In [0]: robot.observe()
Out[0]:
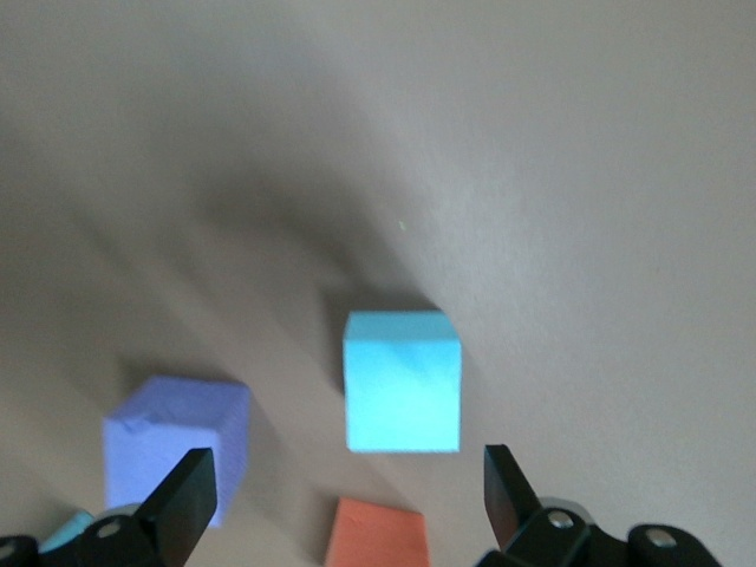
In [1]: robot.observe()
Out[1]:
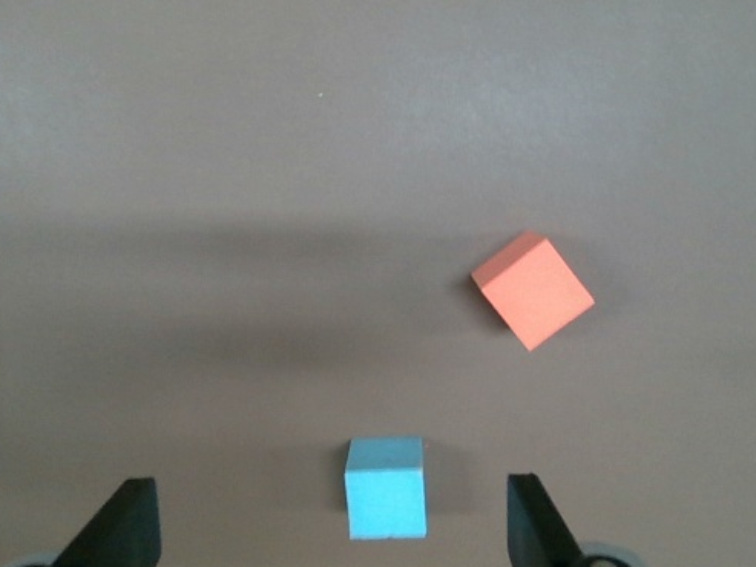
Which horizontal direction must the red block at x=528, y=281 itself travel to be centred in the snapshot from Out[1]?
Left
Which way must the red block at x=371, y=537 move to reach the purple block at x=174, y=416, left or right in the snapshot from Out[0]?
Left
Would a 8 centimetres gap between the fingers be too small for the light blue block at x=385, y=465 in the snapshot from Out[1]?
No
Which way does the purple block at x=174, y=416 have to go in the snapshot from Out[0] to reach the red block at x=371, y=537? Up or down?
Down
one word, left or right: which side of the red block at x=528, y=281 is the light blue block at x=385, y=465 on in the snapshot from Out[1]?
Left
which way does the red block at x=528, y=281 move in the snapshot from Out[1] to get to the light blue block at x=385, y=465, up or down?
Down
